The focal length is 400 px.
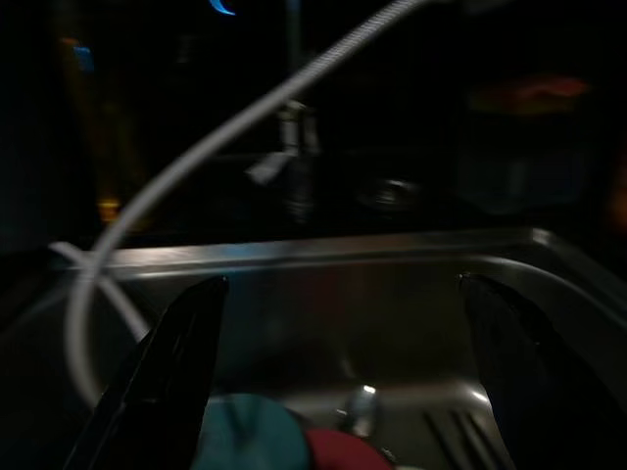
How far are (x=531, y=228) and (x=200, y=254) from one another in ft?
1.156

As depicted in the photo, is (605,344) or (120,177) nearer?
(605,344)

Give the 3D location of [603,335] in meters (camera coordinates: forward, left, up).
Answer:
(0.325, -0.238, -0.092)

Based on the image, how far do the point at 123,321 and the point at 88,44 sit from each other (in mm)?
261

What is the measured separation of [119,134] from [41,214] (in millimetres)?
111

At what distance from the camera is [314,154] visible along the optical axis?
15.86 inches

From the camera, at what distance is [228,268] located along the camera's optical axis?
0.409 m

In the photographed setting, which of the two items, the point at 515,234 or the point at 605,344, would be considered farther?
the point at 515,234

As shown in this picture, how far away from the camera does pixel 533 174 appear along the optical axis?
1.366ft

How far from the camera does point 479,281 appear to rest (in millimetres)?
97

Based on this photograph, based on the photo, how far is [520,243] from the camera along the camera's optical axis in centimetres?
41.8

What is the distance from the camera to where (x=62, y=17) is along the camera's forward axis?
34.0 centimetres

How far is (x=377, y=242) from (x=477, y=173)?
0.450 ft

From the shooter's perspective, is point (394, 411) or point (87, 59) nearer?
point (87, 59)

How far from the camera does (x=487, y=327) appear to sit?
0.297ft

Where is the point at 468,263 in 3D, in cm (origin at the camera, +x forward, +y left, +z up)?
(41.3, -16.0, -4.1)

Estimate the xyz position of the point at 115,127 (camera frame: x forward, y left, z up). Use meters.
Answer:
(0.386, 0.194, 0.094)

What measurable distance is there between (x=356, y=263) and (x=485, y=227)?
146 millimetres

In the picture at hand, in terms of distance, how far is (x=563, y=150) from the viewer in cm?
40.6

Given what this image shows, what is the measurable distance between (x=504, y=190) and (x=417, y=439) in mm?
285

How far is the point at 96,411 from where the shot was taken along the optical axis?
62 millimetres
